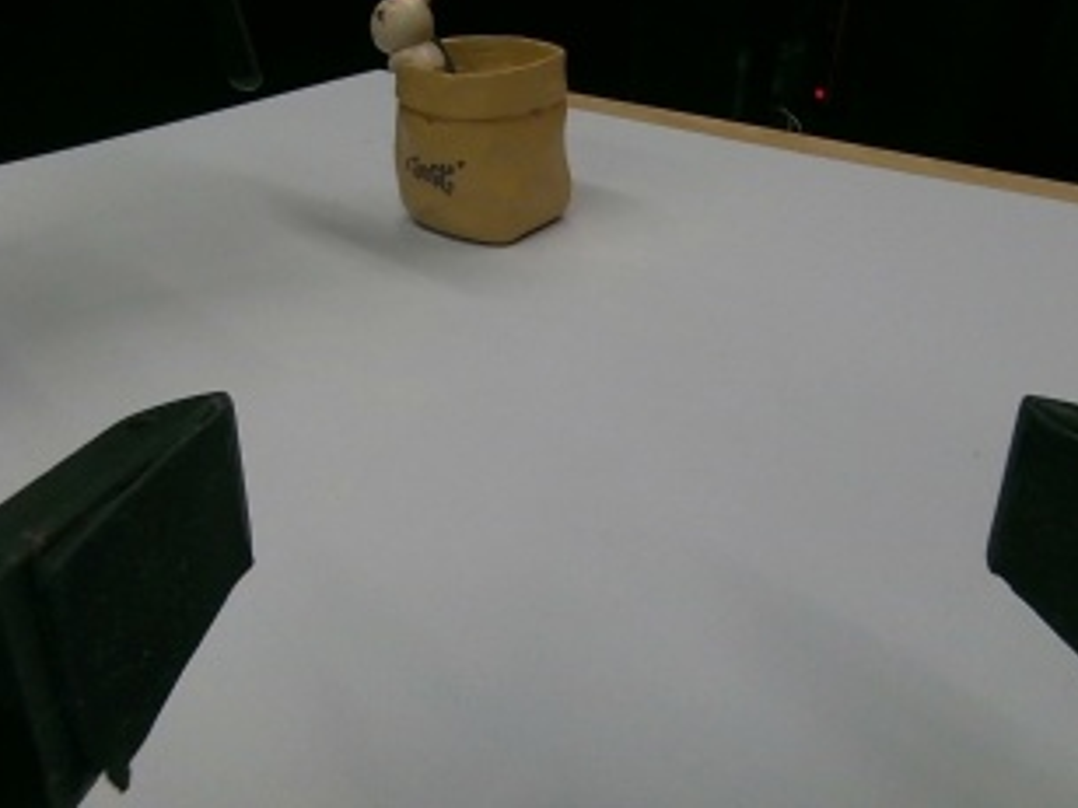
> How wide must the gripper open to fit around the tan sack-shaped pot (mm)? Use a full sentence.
The real width of the tan sack-shaped pot is roughly 75 millimetres.
